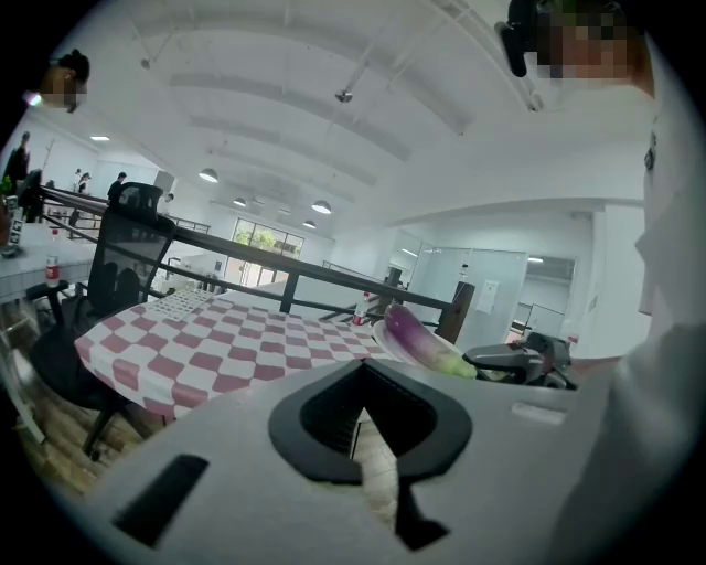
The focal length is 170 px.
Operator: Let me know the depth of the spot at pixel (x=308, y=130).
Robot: approximately 2.89 metres
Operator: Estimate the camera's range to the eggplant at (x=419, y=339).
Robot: approximately 0.20 metres
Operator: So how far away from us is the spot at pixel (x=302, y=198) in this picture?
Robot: approximately 5.54 metres
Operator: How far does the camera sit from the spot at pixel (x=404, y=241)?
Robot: approximately 4.55 metres
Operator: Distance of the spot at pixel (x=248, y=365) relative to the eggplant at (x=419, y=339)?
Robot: approximately 0.48 metres
